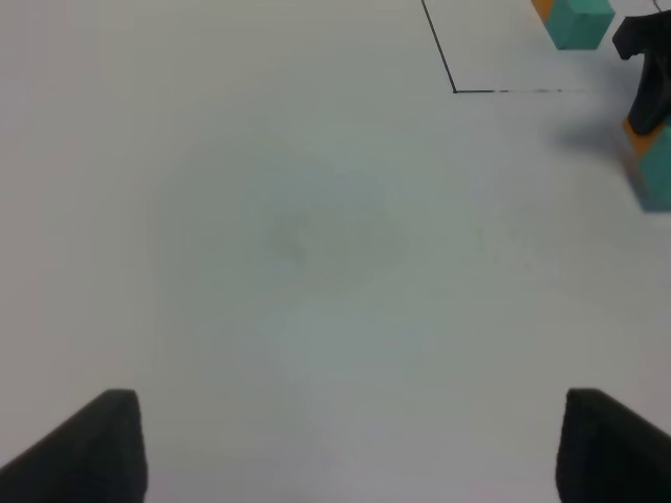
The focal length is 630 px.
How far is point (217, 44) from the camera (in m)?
0.524
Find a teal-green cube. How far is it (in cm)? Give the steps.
Location: (577, 23)
Endpoints: (546, 25), (609, 25)
Apparent size = 609 - 546 = 63 px
Actual size: about 5.3 cm
Depth = focal length * actual size / apparent size = 630 * 5.3 / 63 = 53.0 cm
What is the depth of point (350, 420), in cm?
36.1
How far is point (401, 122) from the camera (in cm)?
49.9
